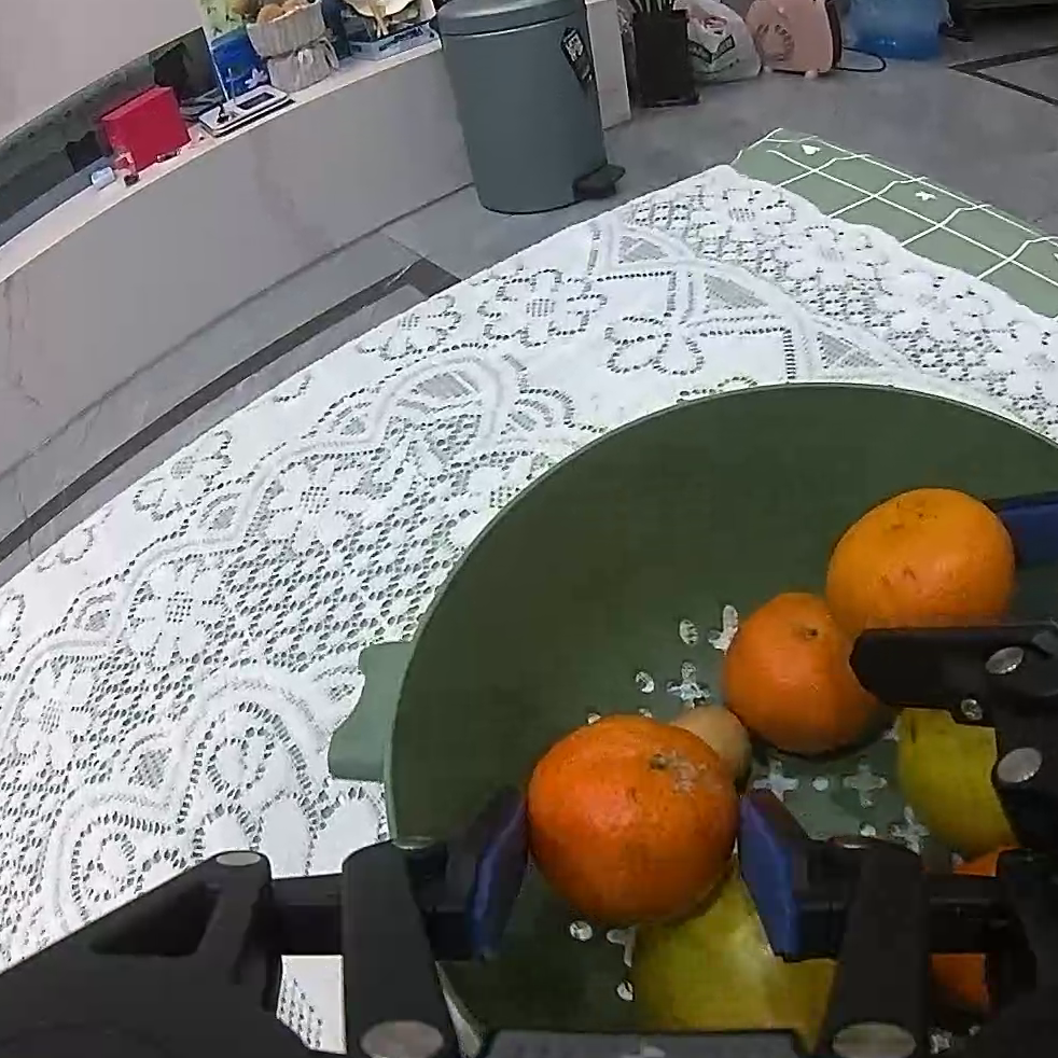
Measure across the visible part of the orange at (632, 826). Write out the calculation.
Physical span ≈ 4.0 cm
Opposite edges: (632, 717), (632, 922)
Span in pixels = 922 - 717 = 205 px
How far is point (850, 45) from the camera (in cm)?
177.2
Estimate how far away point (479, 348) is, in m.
0.375
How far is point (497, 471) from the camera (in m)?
0.322
